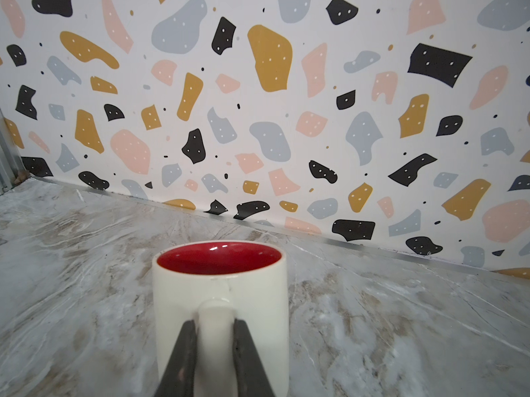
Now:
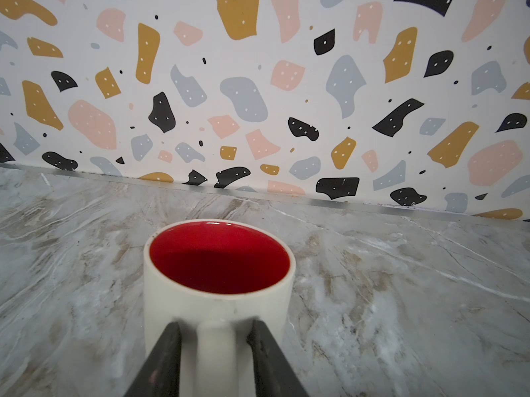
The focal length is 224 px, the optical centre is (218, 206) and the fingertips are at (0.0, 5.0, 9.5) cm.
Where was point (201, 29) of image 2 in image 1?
[239, 81]
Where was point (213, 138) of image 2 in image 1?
[238, 173]
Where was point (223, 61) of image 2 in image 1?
[255, 107]
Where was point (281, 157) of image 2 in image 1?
[300, 196]
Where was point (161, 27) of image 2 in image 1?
[205, 77]
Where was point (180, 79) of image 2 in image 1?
[215, 120]
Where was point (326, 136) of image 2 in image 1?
[344, 180]
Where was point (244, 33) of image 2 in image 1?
[276, 87]
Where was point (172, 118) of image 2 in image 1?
[203, 151]
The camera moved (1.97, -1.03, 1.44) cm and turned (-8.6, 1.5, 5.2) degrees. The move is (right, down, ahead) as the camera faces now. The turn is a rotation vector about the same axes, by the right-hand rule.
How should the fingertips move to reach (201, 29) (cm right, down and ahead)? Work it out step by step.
In image 1: (239, 81)
Lens distortion: small
Corrected for the turn = (239, 81) rotated by (8.6, -1.5, -5.2) degrees = (221, 31)
Shift in x = 221 − 201 = 20 px
Pixels from centre = 221 − 218 = 3 px
Depth = (focal length × move right − pixels from centre × move ahead) ÷ shift = (224 × 1.97 − 3 × 1.44) ÷ 20 = (441.28 − 4.32) ÷ 20 = 436.96 ÷ 20 = 21.8 cm
Right of the camera ≈ -1.7 cm
Down from the camera ≈ -16.1 cm
From the fingertips = (right, down, depth) − fingertips = (-1.7, -16.1, 21.8) − (0.0, 5.0, 9.5) = (-1.7, -21.1, 12.3) cm
Between the fingers? no
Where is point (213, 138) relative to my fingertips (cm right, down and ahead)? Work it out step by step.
In image 1: (238, 173)
Lens distortion: small
Corrected for the turn = (238, 173) rotated by (8.6, -1.5, -5.2) degrees = (228, 136)
Shift in x = 228 − 213 = 15 px
Pixels from centre = 228 − 218 = 10 px
Depth = (focal length × move right − pixels from centre × move ahead) ÷ shift = (224 × 1.97 − 10 × 1.44) ÷ 15 = (441.28 − 14.4) ÷ 15 = 426.88 ÷ 15 = 28.5 cm
Right of the camera ≈ -0.7 cm
Down from the camera ≈ -8.0 cm
From the fingertips = (right, down, depth) − fingertips = (-0.7, -8.0, 28.5) − (0.0, 5.0, 9.5) = (-0.7, -13.0, 19.0) cm
Between the fingers? no
